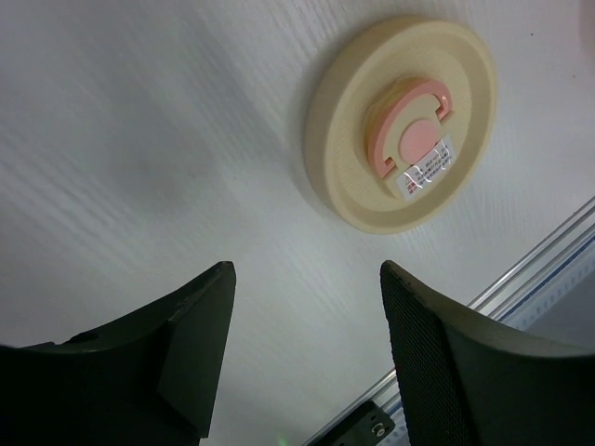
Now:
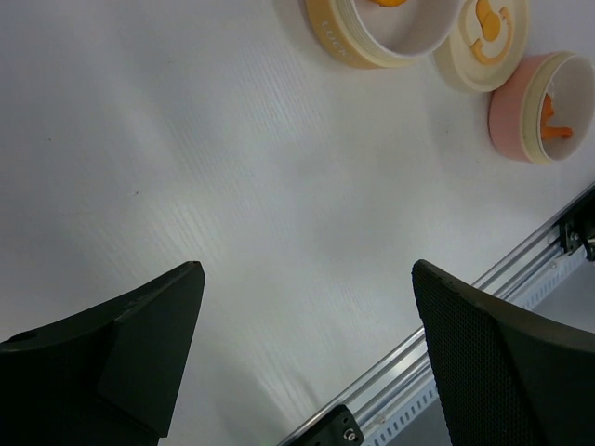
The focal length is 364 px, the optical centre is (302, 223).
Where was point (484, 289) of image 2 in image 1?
[552, 247]
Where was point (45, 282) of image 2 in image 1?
out of view
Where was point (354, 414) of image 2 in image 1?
[383, 406]
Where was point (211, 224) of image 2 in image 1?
[137, 264]
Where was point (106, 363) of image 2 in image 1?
on the gripper
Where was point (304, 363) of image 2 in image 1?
[315, 379]
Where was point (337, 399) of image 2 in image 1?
[363, 396]
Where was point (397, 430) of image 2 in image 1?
hidden
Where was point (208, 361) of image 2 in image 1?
hidden
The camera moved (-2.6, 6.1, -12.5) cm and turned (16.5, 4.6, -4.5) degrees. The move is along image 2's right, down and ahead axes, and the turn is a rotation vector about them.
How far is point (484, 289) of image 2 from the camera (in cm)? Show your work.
In image 1: (552, 247)
Lens distortion: small
Without the rotation = (552, 247) rotated by (-16.5, -4.6, 4.5) degrees = (520, 373)
Disparity in y = 373 − 289 = 84 px
Pixels from centre = 373 − 223 = 150 px
Depth = (focal length × move down − pixels from centre × move ahead) / disparity = (364 × 6.1 − 150 × (-12.5)) / 84 = (2220.4 − (-1875)) / 84 = 4095.4 / 84 = 48.8 cm
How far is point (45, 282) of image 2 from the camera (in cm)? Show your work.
In image 1: out of view, so can't triangulate
Depth ≈ 23.7 cm
